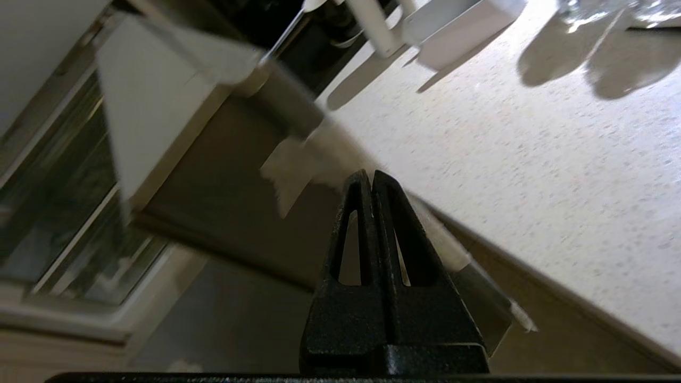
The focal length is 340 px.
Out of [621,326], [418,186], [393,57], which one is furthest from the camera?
[393,57]

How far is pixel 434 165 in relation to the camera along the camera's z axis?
0.433 meters

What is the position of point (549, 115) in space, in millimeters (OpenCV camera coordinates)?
(224, -82, 371)

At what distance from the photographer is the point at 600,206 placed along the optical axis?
11.90 inches

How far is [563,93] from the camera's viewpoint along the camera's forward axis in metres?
0.372

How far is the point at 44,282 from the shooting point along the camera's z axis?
694mm

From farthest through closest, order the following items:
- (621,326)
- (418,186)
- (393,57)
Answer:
1. (393,57)
2. (418,186)
3. (621,326)

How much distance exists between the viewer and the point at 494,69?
1.458ft

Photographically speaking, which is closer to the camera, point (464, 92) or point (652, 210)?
point (652, 210)

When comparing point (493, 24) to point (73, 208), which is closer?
point (493, 24)

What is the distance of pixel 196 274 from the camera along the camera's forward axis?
2.532 feet

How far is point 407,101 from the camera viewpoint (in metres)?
0.518

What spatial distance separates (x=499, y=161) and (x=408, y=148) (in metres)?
0.128

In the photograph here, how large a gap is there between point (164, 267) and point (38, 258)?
0.746ft

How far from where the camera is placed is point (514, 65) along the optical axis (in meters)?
0.429

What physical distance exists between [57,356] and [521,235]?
37.88 inches

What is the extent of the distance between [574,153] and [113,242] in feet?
2.772

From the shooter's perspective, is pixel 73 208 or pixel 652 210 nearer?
pixel 652 210

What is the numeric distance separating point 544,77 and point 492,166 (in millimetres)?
123

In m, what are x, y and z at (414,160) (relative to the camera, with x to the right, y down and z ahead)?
(0.095, -0.040, 0.455)

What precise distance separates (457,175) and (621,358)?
0.220 m

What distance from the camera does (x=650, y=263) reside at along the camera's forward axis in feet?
0.875

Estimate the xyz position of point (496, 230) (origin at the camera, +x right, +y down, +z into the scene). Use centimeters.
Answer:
(15.5, 4.0, 34.6)
